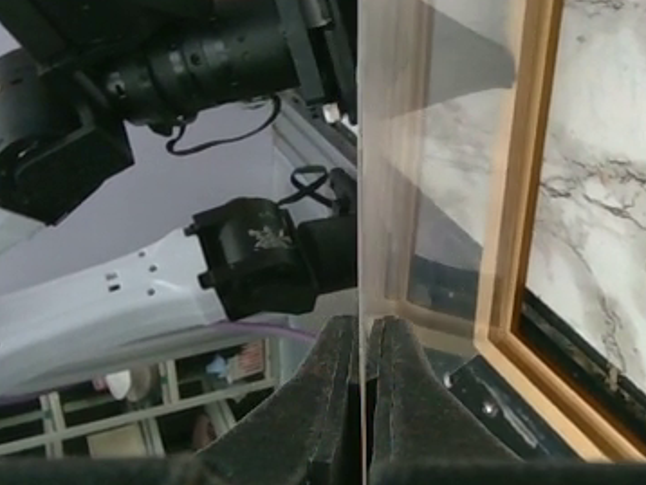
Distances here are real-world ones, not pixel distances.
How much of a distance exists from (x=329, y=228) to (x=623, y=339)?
0.923 feet

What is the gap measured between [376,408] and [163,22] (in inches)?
11.92

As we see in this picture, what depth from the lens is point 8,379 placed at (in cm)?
52.0

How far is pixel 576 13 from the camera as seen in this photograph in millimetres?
331

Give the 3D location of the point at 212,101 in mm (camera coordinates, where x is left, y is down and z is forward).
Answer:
(57, -74, 380)

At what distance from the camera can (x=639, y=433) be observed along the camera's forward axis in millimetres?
342

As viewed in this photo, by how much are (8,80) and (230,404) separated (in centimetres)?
267.5

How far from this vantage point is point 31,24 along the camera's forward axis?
335mm

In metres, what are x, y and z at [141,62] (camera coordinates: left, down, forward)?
(0.090, -0.090, 0.364)

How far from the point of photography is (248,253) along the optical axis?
1.734ft

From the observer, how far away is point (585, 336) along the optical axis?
36.9 cm

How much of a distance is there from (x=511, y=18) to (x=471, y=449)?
1.029 feet

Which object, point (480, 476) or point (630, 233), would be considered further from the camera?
point (630, 233)

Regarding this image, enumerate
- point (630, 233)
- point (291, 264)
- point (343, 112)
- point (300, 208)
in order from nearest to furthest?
point (630, 233), point (343, 112), point (291, 264), point (300, 208)

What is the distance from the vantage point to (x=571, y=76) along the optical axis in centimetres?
34.3

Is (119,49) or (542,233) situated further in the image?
(542,233)

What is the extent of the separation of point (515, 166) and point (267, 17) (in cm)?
15.3

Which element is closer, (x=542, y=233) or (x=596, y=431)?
(x=596, y=431)

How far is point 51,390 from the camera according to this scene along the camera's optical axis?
0.59 m

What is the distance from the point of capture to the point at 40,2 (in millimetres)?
323

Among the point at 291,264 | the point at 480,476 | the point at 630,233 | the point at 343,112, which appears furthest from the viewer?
the point at 291,264

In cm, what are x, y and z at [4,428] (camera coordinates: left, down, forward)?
(120.4, 70.7, 283.5)

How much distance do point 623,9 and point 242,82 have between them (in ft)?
0.61
